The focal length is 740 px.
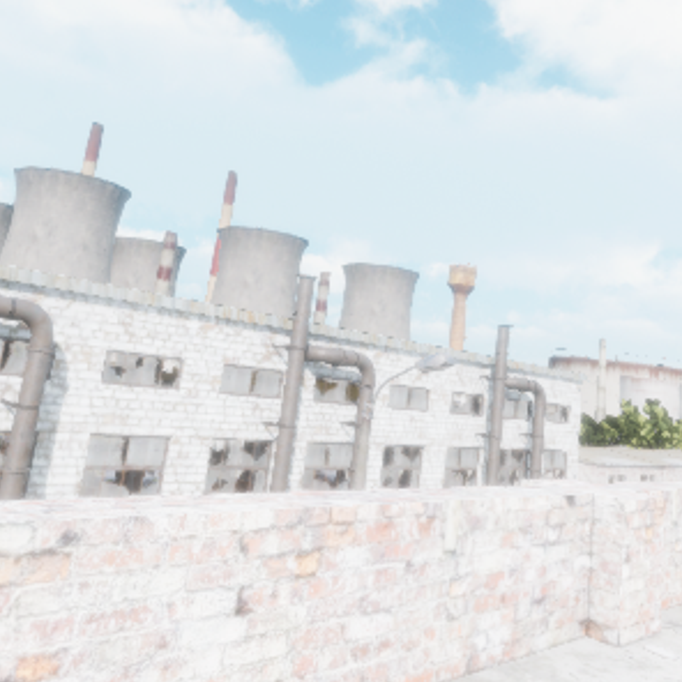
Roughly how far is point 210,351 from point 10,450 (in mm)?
7468

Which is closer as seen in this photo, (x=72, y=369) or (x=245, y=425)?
(x=72, y=369)

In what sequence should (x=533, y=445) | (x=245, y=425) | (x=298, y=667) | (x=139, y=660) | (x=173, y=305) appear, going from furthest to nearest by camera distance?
1. (x=533, y=445)
2. (x=245, y=425)
3. (x=173, y=305)
4. (x=298, y=667)
5. (x=139, y=660)

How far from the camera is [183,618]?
105 inches

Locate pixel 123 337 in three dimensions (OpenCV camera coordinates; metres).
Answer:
(-6.88, -0.27, 23.84)

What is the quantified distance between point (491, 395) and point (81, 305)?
2256 centimetres

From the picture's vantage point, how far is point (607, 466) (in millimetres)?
63625

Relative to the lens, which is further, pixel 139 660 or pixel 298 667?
pixel 298 667

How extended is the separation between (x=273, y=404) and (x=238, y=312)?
12.9ft

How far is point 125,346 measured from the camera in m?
23.9

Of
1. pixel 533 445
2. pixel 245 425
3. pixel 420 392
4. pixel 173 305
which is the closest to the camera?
pixel 173 305

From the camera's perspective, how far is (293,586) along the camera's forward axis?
3024 millimetres

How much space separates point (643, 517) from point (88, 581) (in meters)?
3.58

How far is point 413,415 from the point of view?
34231mm

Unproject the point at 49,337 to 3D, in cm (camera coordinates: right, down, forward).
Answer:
(-805, -24, 2088)

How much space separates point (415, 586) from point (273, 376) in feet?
118

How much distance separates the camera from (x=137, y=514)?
254 cm

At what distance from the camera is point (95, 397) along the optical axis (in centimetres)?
2338

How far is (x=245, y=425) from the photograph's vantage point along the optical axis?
2755 centimetres

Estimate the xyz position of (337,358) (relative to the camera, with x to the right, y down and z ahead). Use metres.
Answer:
(-0.11, 0.47, 28.87)

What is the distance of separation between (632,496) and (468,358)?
3205 cm

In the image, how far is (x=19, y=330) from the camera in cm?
2154

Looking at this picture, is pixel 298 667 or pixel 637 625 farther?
pixel 637 625
